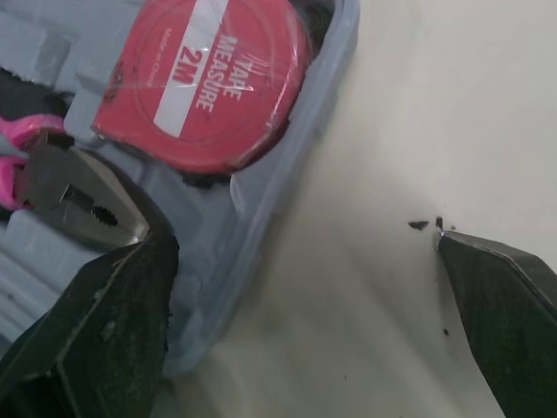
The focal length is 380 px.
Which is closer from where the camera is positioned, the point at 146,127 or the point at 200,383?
the point at 146,127

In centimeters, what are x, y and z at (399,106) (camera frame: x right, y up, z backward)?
(3.4, 2.9, -10.7)

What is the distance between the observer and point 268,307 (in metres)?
0.12

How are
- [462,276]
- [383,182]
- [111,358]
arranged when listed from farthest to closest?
[383,182]
[462,276]
[111,358]

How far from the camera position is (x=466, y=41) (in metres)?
0.10

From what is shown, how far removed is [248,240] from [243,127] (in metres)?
0.03

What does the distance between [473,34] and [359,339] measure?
9.1cm

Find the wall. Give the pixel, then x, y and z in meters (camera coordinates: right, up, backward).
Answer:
(291, 167), at (0.003, 0.010, -0.094)

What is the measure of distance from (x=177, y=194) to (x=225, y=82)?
0.120 feet

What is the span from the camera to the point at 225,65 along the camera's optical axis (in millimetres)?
93

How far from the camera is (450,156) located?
0.10m

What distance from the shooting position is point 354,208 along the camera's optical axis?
0.11 metres

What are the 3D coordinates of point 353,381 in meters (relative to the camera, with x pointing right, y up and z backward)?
(0.021, -0.049, -0.108)

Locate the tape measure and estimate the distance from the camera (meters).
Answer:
(205,70), 0.094 meters

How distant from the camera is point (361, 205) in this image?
4.30 inches

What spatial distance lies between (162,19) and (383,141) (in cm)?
6.8

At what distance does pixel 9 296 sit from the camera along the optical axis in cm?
12.4

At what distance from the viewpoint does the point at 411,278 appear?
104 millimetres

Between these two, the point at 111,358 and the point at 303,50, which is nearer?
the point at 111,358
